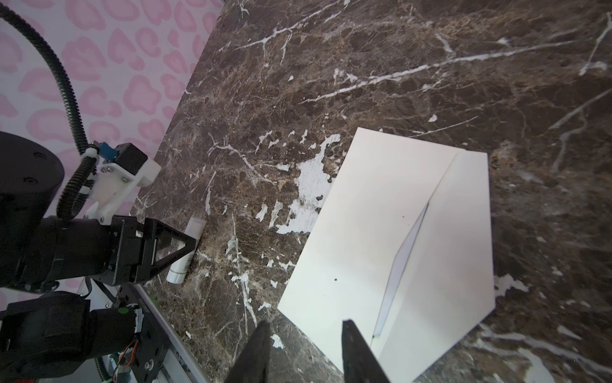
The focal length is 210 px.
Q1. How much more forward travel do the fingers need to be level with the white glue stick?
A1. 22.8cm

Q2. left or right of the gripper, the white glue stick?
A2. left

